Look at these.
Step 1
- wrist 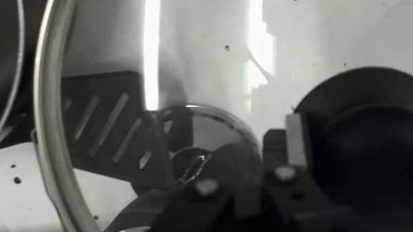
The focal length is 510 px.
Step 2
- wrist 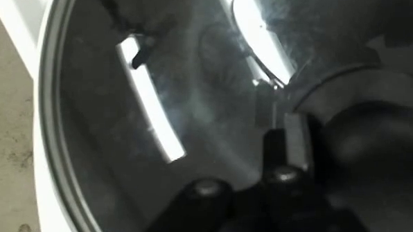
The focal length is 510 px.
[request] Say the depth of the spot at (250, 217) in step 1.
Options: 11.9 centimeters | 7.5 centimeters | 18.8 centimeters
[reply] 11.9 centimeters
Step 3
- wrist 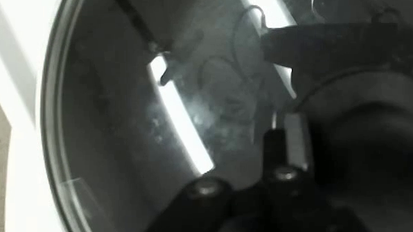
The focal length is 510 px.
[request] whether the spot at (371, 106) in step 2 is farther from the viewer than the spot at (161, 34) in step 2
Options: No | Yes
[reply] No
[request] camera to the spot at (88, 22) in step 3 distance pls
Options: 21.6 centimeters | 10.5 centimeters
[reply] 21.6 centimeters
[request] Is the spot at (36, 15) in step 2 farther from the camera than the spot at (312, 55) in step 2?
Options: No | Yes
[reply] Yes
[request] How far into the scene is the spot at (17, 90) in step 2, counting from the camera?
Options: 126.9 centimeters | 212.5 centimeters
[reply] 126.9 centimeters
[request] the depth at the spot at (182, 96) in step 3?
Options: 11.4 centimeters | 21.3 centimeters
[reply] 21.3 centimeters
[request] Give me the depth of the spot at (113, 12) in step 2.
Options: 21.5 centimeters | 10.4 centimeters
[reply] 21.5 centimeters
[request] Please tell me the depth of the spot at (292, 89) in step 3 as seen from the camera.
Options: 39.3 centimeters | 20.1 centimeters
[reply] 20.1 centimeters
